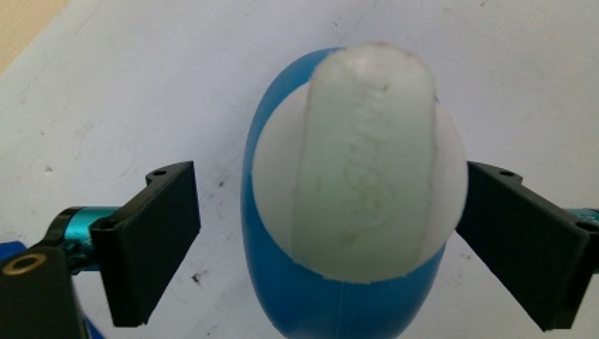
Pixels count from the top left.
Point (113, 284) and point (509, 48): which of them is farther from the lens?
point (509, 48)
Depth to point (37, 52), please. Answer in millimeters. A rough figure will do. Leave out the unit.
261
From the camera, how far is point (76, 103)? Answer in millimeters. A rough figure will do. Leave out the unit.
254
Is the camera more than 200 mm away from point (127, 16)? Write 1 for yes and 0 for no.
1
